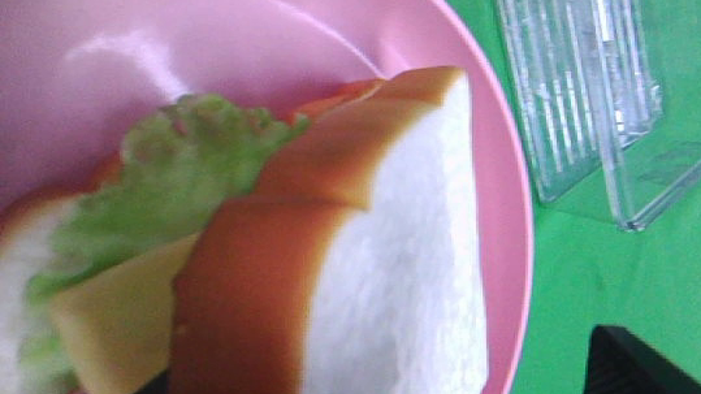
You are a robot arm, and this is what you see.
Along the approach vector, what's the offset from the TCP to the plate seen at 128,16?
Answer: 0.068 m or so.
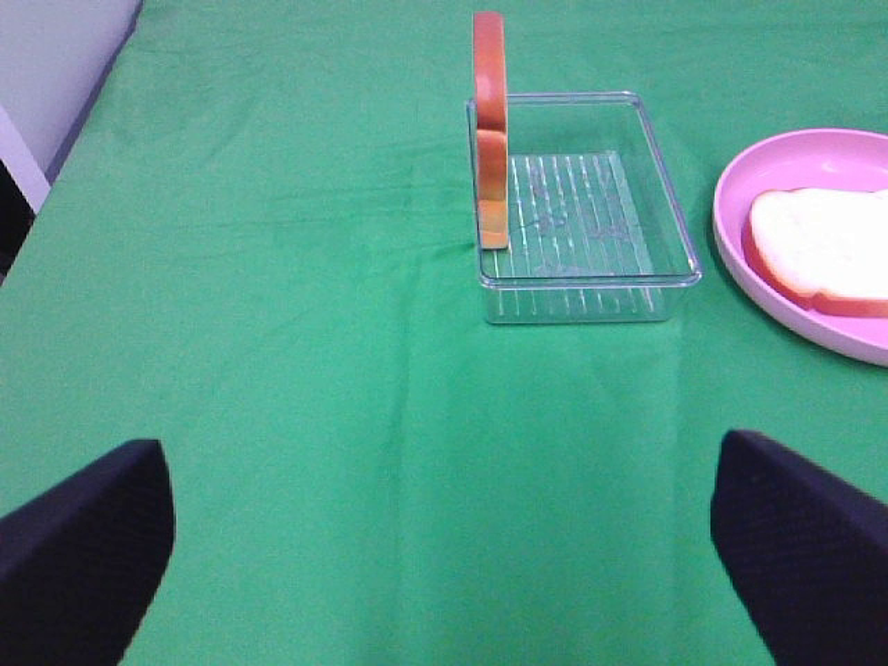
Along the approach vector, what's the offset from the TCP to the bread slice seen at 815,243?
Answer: 0.334 m or so.
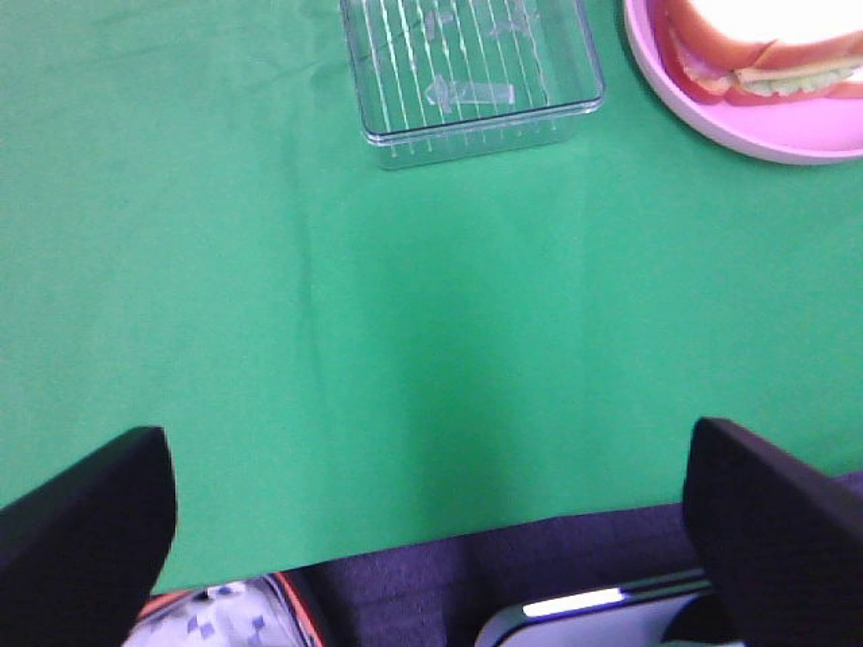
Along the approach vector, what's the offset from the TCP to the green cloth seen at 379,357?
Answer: 0.232 m or so.
